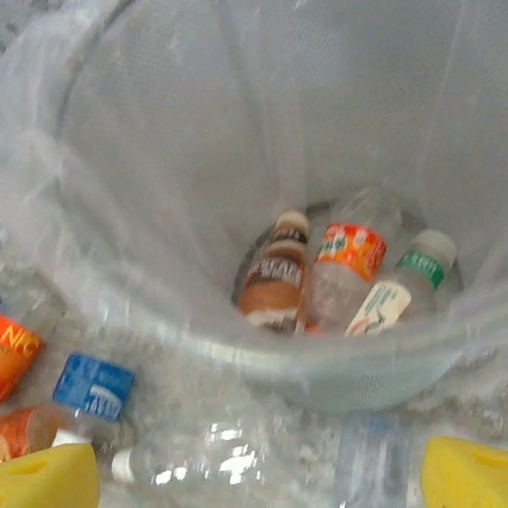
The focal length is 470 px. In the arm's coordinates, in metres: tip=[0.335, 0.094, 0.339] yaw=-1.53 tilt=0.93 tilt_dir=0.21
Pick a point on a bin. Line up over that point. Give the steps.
Bin: at (86, 239)
Spot straight below the gripper: (348, 505)
Error right in the image: about -0.078 m
Error up in the image: about 0.091 m
Image right, in the arm's axes = (cos(yaw), sin(yaw)) = (cos(-1.53), sin(-1.53)) = (0.041, -0.999)
Image up, in the arm's axes = (-sin(yaw), cos(yaw)) = (0.999, 0.041)
Move = error right * image right + error up * image up = -0.078 * (0.041, -0.999) + 0.091 * (0.999, 0.041) = (0.088, 0.082) m
Target = tip + move = (0.335, 0.094) + (0.088, 0.082) = (0.423, 0.176) m
Distance to move = sqrt(0.088^2 + 0.082^2) = 0.120 m
Lined up already (within 0.02 m)? 0.120 >= 0.02, so no
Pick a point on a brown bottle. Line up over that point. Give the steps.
Brown bottle: at (270, 280)
Spot straight below the gripper: (348, 505)
Error right in the image: about -0.042 m
Error up in the image: about 0.167 m
Image right, in the arm's axes = (cos(yaw), sin(yaw)) = (cos(-1.53), sin(-1.53)) = (0.041, -0.999)
Image up, in the arm's axes = (-sin(yaw), cos(yaw)) = (0.999, 0.041)
Move = error right * image right + error up * image up = -0.042 * (0.041, -0.999) + 0.167 * (0.999, 0.041) = (0.165, 0.049) m
Target = tip + move = (0.335, 0.094) + (0.165, 0.049) = (0.500, 0.143) m
Distance to move = sqrt(0.165^2 + 0.049^2) = 0.172 m
Lined up already (within 0.02 m)? 0.172 >= 0.02, so no
